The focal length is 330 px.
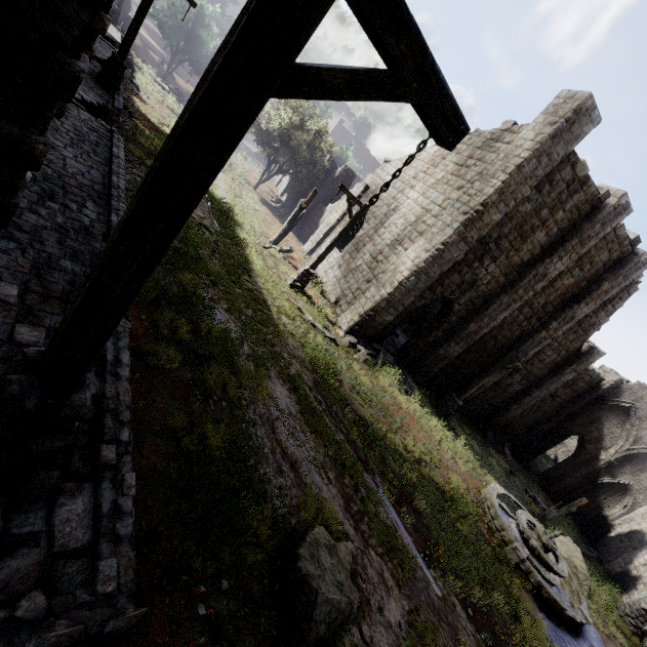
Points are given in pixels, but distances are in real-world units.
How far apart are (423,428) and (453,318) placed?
6078 millimetres

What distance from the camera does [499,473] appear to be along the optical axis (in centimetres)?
1679

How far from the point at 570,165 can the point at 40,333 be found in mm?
17170

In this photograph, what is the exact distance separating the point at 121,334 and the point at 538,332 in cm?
1981

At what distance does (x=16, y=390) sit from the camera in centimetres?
240

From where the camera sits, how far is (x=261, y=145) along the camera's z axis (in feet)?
82.9

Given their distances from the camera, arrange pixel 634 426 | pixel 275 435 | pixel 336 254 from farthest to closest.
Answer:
pixel 634 426, pixel 336 254, pixel 275 435

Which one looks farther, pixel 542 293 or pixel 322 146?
pixel 322 146

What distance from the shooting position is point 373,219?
1885 centimetres

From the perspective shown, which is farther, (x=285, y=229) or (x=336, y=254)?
(x=336, y=254)

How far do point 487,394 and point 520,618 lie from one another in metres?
14.6

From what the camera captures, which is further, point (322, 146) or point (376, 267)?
point (322, 146)

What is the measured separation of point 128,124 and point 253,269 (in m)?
10.8

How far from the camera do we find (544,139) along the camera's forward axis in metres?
11.7

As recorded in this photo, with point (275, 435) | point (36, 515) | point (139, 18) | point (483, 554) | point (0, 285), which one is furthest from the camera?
point (139, 18)

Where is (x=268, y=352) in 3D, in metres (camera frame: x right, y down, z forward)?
(-1.55, 0.81, 9.21)

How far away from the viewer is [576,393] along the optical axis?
2334cm

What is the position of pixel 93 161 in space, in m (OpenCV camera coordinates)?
(-5.83, -4.11, 8.33)

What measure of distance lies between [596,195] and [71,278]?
727 inches

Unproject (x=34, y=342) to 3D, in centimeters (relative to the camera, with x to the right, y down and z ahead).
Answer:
(-352, 24, 400)

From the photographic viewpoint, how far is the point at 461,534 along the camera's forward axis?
29.9 feet

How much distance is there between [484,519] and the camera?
10938 mm

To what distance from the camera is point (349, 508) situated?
684cm
